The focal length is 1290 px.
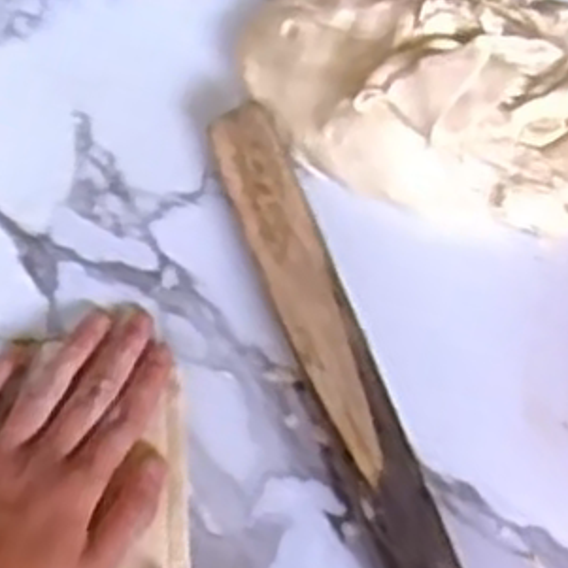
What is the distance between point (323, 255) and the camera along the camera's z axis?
2.119 feet

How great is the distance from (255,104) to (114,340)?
148 millimetres

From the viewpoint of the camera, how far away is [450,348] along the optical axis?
2.210 feet

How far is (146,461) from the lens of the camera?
0.613 metres

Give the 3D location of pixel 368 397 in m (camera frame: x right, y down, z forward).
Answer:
(0.040, 0.054, 0.618)

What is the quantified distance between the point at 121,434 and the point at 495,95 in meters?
0.258

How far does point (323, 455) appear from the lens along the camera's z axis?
0.642m

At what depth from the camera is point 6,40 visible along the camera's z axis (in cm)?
69.2

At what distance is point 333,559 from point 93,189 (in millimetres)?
224

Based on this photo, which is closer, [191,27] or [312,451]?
[312,451]

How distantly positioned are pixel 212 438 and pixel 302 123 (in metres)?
0.171

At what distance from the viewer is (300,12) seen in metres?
0.683

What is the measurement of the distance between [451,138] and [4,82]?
23.6 cm

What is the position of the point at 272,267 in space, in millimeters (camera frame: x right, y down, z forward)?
(-6, -8, 650)

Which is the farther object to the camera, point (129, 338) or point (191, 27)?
point (191, 27)

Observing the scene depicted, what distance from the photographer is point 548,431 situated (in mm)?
665

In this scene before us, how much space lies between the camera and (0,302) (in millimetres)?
643

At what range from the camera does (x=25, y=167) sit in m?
0.666

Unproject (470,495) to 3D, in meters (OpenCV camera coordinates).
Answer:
(0.093, 0.106, 0.651)
